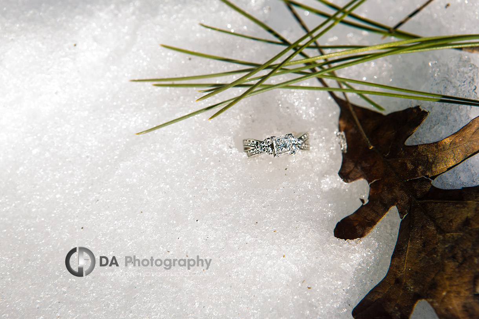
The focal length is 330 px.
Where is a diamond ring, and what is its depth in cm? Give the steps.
Pixel: (276, 145)
Opposite edges: (244, 148), (307, 142)
Size in the image = sqrt((307 - 244)^2 + (148 - 142)^2) = 63 px
Actual size ≈ 1.9 cm
Distance from the camera = focal length * actual size / size in the image = 330 * 1.9 / 63 = 10.0 cm
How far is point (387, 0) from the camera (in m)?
0.116
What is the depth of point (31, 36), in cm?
10.9
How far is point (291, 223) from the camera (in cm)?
9.9
